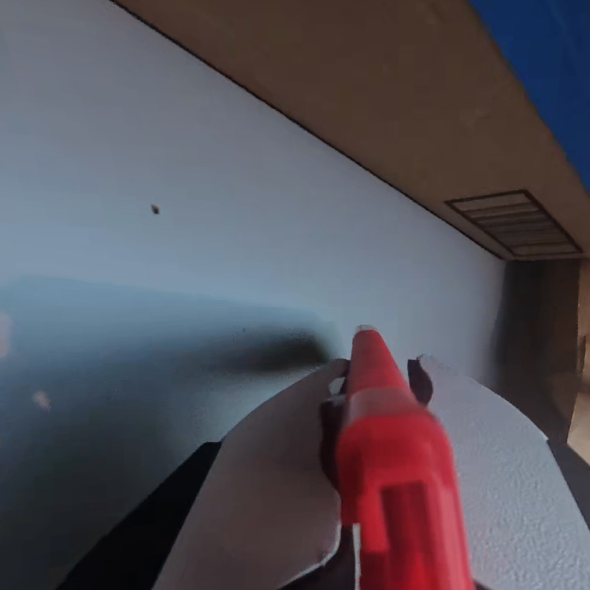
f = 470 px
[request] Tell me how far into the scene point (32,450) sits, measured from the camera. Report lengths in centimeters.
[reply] It's roughly 11.8 cm from the lens.
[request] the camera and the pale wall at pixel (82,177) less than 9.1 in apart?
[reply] Yes
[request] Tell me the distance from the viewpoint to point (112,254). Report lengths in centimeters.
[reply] Looks like 13.5 cm.
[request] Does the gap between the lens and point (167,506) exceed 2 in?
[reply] Yes
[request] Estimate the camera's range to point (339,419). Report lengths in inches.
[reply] Point (339,419) sits about 3.6 in away.
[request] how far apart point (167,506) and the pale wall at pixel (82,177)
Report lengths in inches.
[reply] I get 3.4 in.
